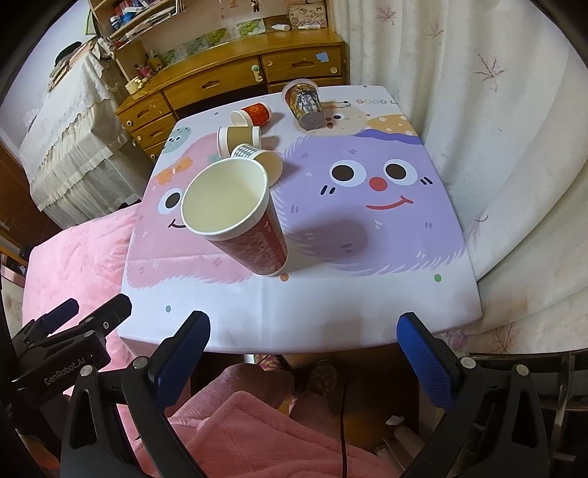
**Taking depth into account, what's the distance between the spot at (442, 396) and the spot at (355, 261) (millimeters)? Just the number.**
279

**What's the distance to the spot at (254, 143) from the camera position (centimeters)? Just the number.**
41.6

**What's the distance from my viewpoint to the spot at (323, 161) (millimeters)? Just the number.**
421

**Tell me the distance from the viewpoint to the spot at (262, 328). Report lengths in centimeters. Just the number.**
31.5

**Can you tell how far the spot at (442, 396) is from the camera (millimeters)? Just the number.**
61

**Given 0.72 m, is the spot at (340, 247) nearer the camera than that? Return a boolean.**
true

